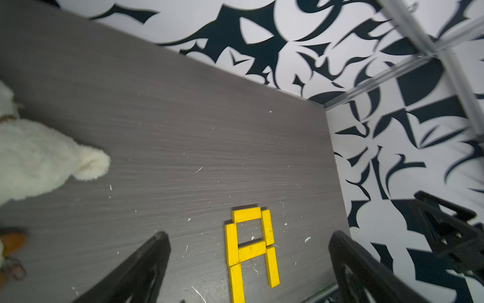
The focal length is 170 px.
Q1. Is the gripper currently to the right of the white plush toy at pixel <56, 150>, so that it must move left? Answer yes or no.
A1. Yes

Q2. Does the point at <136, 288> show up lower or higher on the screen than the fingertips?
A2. The point at <136, 288> is lower in the image.

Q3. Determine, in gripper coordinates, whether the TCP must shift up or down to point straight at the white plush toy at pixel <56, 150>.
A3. It's down in the gripper's frame.

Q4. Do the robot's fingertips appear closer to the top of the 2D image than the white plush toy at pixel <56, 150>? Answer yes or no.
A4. No.

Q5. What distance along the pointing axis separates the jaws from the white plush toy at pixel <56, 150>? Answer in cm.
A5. Still 17.9 cm.

